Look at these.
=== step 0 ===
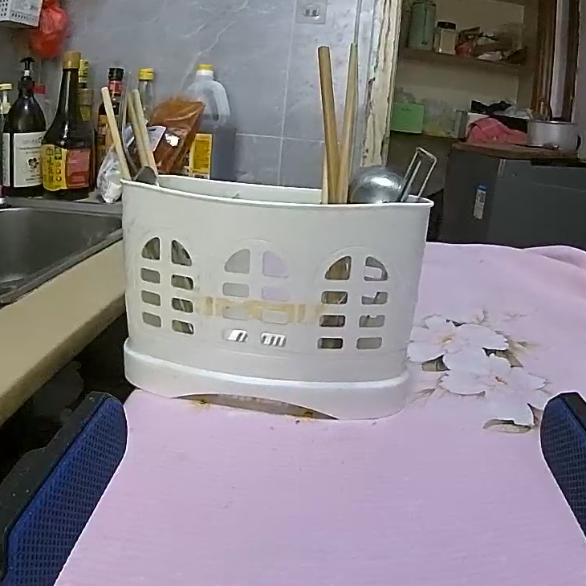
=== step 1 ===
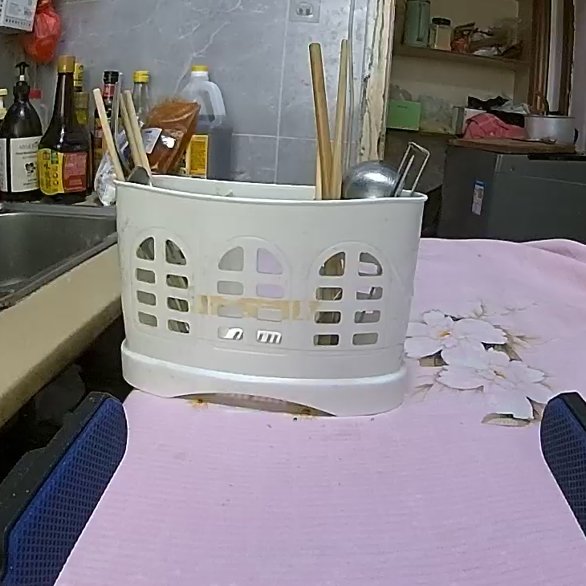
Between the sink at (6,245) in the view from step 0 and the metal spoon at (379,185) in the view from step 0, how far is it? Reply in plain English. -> Straight line: 716 millimeters.
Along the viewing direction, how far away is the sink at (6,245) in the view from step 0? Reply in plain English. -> I'd say 718 millimeters.
